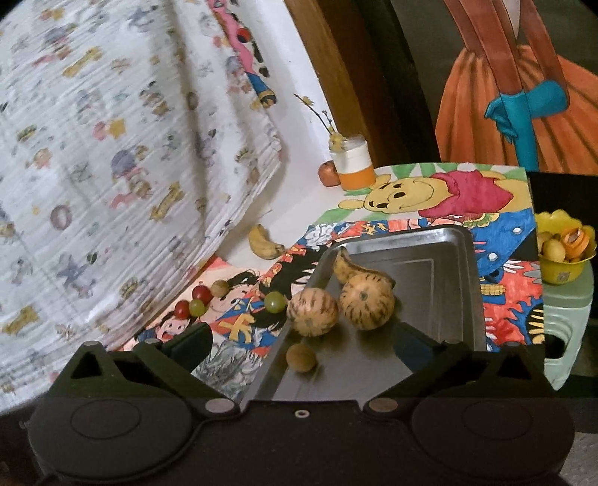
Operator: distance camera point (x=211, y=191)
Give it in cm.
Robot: ~46.6 centimetres.
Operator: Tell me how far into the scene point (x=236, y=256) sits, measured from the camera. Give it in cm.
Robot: ~51.6 centimetres.
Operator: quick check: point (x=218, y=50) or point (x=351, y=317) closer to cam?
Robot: Point (x=351, y=317).
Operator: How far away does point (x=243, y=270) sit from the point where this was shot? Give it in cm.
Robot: ~46.4 centimetres.
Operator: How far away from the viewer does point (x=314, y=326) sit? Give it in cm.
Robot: ~26.9 centimetres.
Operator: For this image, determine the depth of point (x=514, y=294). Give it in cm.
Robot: ~22.0 centimetres.
